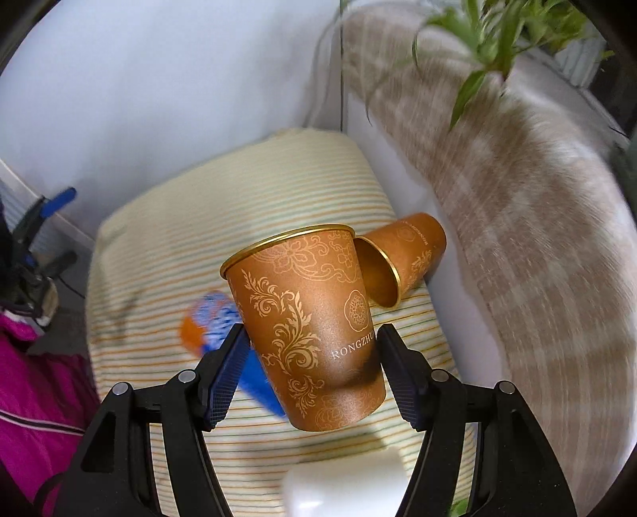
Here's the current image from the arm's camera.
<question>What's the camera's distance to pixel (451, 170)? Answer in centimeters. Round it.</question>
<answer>Approximately 17cm.</answer>
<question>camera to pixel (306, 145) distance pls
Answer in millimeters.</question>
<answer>It's 326mm away.</answer>
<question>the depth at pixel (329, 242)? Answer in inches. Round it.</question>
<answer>About 4in from the camera.</answer>
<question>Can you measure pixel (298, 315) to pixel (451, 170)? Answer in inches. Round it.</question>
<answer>7in or so.</answer>
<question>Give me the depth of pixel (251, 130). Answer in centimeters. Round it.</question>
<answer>It's roughly 36cm from the lens.</answer>
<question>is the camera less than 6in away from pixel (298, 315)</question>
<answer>Yes</answer>
